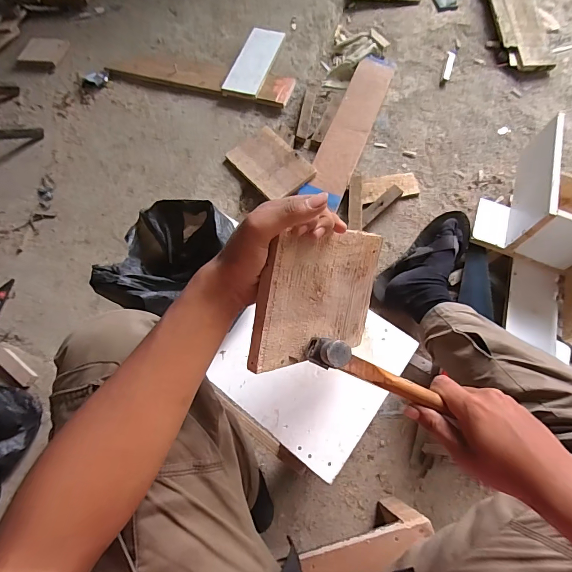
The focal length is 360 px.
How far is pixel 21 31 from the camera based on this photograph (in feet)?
3.876

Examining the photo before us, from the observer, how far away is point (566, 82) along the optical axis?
1033 mm

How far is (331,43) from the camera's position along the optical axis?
1.125 m

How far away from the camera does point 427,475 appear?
67.4cm

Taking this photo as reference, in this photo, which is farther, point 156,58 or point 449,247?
point 156,58

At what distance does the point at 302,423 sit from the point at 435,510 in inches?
15.10

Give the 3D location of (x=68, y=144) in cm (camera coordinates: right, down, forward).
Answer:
(-61.2, -39.7, 101.4)

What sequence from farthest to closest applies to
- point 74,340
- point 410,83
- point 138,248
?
point 410,83 → point 138,248 → point 74,340

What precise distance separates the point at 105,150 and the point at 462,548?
3.622 ft

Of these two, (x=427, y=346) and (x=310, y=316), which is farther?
(x=427, y=346)

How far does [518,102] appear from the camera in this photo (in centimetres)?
102.0

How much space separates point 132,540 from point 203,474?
0.074m

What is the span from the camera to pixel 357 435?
1.538ft

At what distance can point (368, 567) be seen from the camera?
453mm

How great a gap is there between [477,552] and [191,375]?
1.181 ft

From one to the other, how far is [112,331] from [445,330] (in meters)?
0.549

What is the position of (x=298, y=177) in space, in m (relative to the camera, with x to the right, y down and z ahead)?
(0.030, -0.269, 0.897)

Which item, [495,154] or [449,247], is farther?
[495,154]

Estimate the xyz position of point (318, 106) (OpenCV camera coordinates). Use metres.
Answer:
(0.093, -0.521, 1.045)

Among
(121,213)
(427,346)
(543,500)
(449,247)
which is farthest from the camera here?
(121,213)

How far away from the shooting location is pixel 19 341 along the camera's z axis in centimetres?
78.6

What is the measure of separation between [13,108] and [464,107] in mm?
1297

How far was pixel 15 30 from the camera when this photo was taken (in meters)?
1.180
